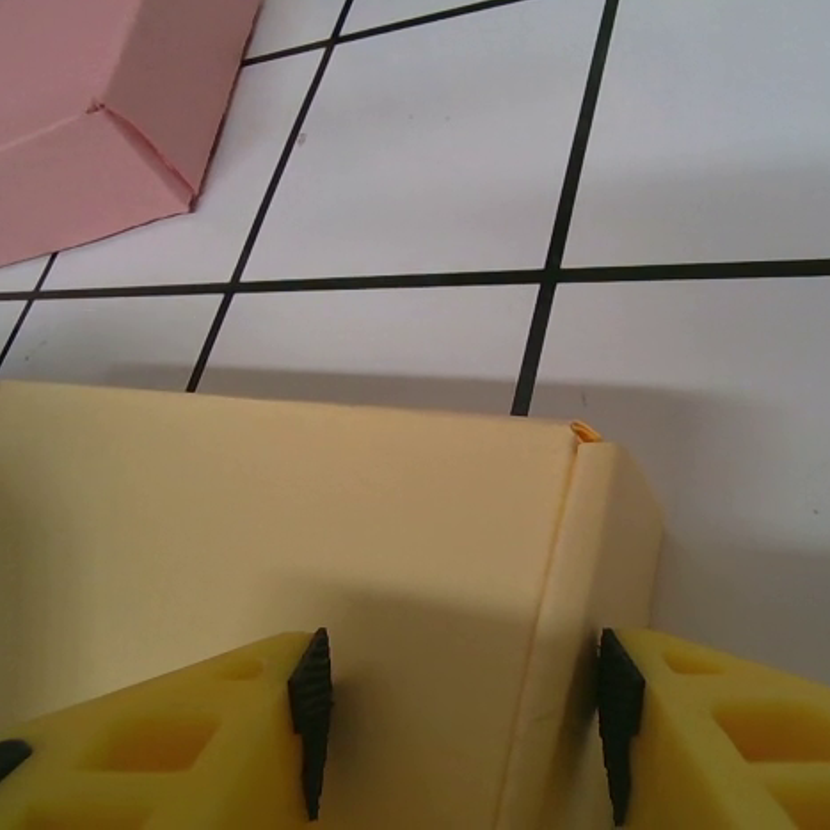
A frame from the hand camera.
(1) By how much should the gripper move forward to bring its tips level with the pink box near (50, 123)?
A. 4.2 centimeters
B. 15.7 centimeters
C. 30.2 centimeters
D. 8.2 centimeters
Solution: B.
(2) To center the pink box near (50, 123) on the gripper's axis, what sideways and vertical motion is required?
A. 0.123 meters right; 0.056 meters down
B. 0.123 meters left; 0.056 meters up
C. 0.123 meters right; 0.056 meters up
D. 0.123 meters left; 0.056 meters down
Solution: B.
